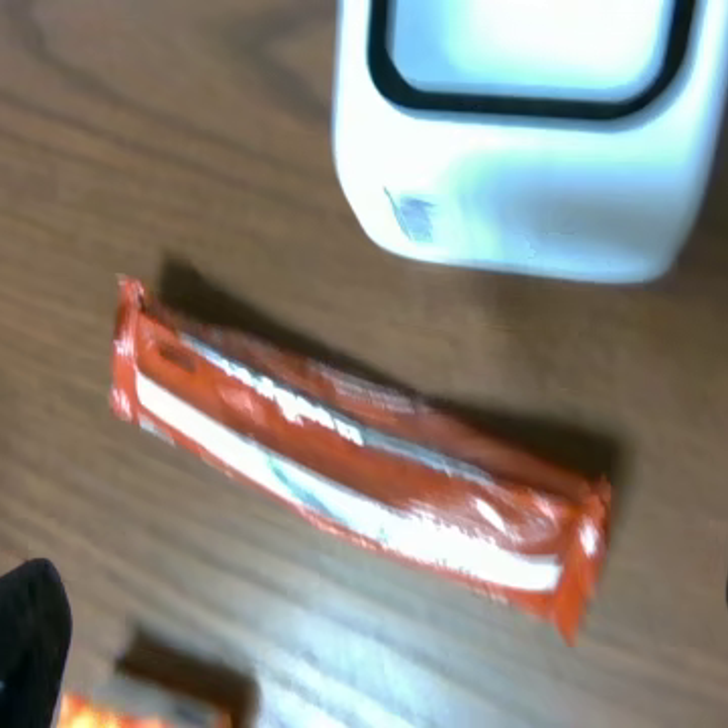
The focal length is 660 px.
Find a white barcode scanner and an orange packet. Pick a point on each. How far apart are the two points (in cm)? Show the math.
White barcode scanner: pixel (530, 108), depth: about 14.2 cm
Orange packet: pixel (381, 468), depth: about 19.3 cm
Difference in the image plane: about 9.2 cm
Depth difference = 19.3 - 14.2 = 5.1 cm
Distance = sqrt(difference in the image plane^2 + depth difference^2) = sqrt(9.2^2 + 5.1^2) = 10.5 cm
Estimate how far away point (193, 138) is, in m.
0.238
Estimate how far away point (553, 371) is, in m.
0.201
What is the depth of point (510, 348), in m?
0.205
